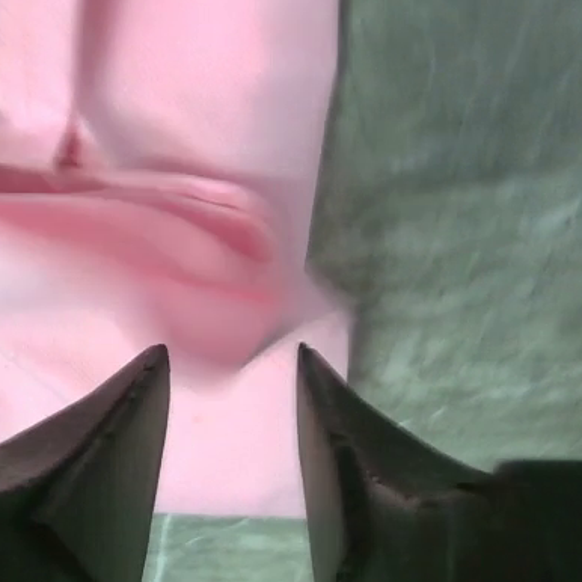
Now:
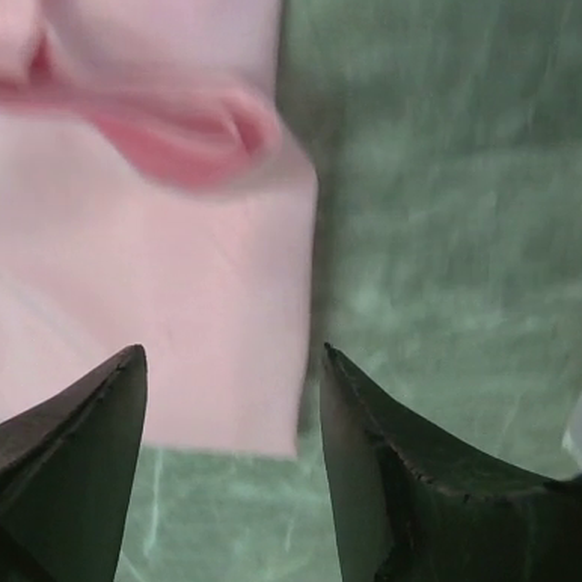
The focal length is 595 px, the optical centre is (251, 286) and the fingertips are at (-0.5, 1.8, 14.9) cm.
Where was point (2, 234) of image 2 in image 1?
[17, 320]
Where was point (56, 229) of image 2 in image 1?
[76, 316]
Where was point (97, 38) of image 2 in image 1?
[134, 138]
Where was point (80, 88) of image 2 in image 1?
[113, 183]
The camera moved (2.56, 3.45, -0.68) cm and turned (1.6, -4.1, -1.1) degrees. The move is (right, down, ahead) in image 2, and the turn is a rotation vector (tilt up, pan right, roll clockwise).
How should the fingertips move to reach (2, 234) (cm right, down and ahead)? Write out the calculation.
In image 1: (17, 320)
Lens distortion: small
Without the rotation = (17, 320) rotated by (-1.6, 4.1, 1.1) degrees = (64, 332)
Parallax in y = 332 - 234 = 98 px
Pixels from centre = 332 - 286 = 46 px
Depth = (focal length · move down - pixels from centre · move ahead) / parallax = (595 · 3.45 - 46 · (-0.68)) / 98 = (2052.75 - (-31.28)) / 98 = 2084.03 / 98 = 21.3 cm
Right of the camera = (x - centre x) · depth / focal length = (2 - 251) · 21.3 / 595 = -8.9 cm
Down from the camera = (y - centre y) · depth / focal length = (234 - 286) · 21.3 / 595 = -1.9 cm
From the fingertips = (right, down, depth) - fingertips = (-8.9, -1.9, 21.3) - (-0.5, 1.8, 14.9) = (-8.4, -3.7, 6.4) cm
Between the fingers? no
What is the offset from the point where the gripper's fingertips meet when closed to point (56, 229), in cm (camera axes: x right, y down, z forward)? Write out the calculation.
In image 1: (76, 316)
Lens distortion: small
Without the rotation = (76, 316) rotated by (-1.6, 4.1, 1.1) degrees = (120, 329)
Parallax in y = 329 - 229 = 100 px
Pixels from centre = 329 - 286 = 43 px
Depth = (focal length · move down - pixels from centre · move ahead) / parallax = (595 · 3.45 - 43 · (-0.68)) / 100 = (2052.75 - (-29.24)) / 100 = 2081.99 / 100 = 20.8 cm
Right of the camera = (x - centre x) · depth / focal length = (56 - 251) · 20.8 / 595 = -6.8 cm
Down from the camera = (y - centre y) · depth / focal length = (229 - 286) · 20.8 / 595 = -2.0 cm
From the fingertips = (right, down, depth) - fingertips = (-6.8, -2.0, 20.8) - (-0.5, 1.8, 14.9) = (-6.3, -3.8, 5.9) cm
Between the fingers? no
